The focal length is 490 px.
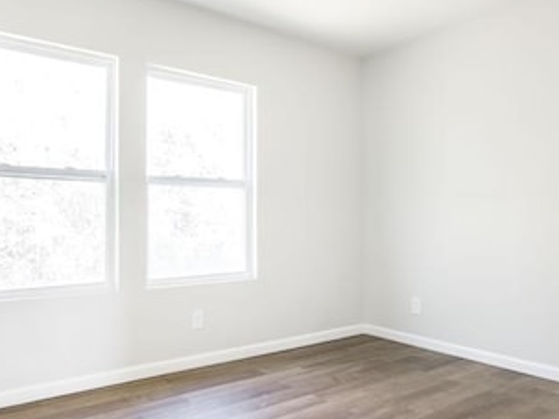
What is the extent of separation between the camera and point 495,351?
3.58m

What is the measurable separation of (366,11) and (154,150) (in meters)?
1.88

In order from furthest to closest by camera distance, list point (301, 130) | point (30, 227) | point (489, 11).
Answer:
point (301, 130), point (489, 11), point (30, 227)

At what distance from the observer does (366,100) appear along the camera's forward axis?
4.71 metres

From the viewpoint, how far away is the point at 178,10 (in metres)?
3.60

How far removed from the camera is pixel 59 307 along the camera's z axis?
305 cm

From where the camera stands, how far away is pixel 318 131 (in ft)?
14.5

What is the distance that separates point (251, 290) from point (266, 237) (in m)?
0.46

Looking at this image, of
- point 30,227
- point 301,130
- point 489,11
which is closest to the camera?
point 30,227

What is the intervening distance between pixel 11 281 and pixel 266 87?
7.74 feet

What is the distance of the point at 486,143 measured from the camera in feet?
12.1

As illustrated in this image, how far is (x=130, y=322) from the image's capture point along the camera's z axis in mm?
3314

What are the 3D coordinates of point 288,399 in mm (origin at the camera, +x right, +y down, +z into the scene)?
(61, 1157, 2932)

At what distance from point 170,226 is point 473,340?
8.15 ft

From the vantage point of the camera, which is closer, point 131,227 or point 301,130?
point 131,227

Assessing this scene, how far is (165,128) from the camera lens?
361 centimetres

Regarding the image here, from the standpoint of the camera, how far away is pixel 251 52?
4003 millimetres

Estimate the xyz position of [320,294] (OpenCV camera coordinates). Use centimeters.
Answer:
(38, 77, 439)

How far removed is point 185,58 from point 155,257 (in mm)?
1466

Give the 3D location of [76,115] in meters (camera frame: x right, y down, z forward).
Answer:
(-1.30, -0.60, 3.22)

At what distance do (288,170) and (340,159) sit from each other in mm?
626

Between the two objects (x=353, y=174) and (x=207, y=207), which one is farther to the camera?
(x=353, y=174)

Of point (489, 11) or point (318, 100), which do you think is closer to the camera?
point (489, 11)
